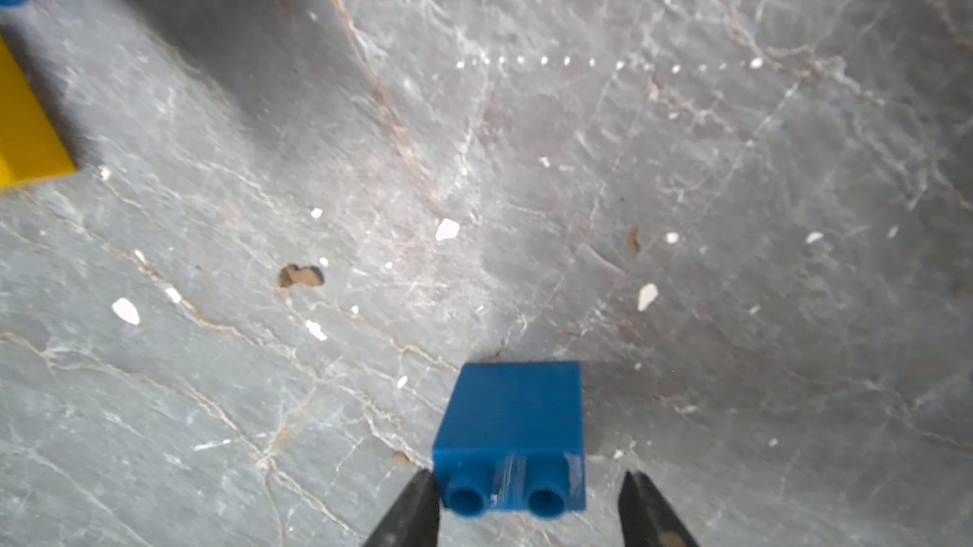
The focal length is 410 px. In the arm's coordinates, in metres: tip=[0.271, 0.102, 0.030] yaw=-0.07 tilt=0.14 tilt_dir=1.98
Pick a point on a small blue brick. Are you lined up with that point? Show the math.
Small blue brick: at (510, 417)
Spot straight below the gripper: (537, 492)
Offset right in the picture ≈ -0.006 m
Offset up in the picture ≈ 0.016 m
Picture right, in the arm's axes = (cos(yaw), sin(yaw)) = (cos(-0.07), sin(-0.07)) = (0.998, -0.070)
Picture up, in the arm's axes = (-sin(yaw), cos(yaw)) = (0.070, 0.998)
Move = offset right × picture right + offset up × picture up = -0.006 × (0.998, -0.070) + 0.016 × (0.070, 0.998) = (-0.005, 0.016) m
New position = tip + move = (0.271, 0.102) + (-0.005, 0.016) = (0.266, 0.118) m
Length of the move = √((-0.005)² + 0.016²) = 0.017 m
Lined up (within 0.02 m)? 0.017 < 0.02, so yes
